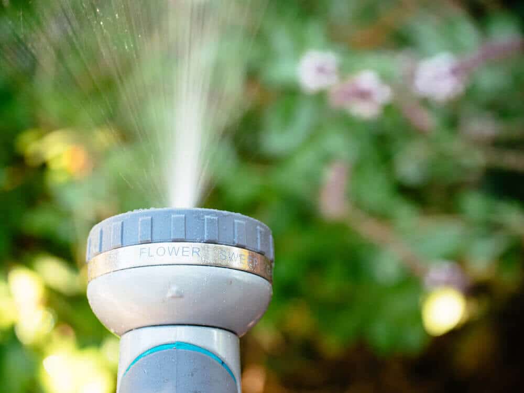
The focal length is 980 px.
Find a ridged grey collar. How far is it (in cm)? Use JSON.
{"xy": [180, 230], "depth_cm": 30.1}
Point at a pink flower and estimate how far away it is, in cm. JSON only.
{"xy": [361, 95], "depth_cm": 59.8}
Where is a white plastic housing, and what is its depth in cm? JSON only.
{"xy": [178, 298], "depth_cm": 30.0}
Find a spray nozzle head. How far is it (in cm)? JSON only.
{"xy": [179, 270], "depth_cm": 29.8}
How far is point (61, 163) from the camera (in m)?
0.712
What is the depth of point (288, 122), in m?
0.659
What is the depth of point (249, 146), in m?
0.795
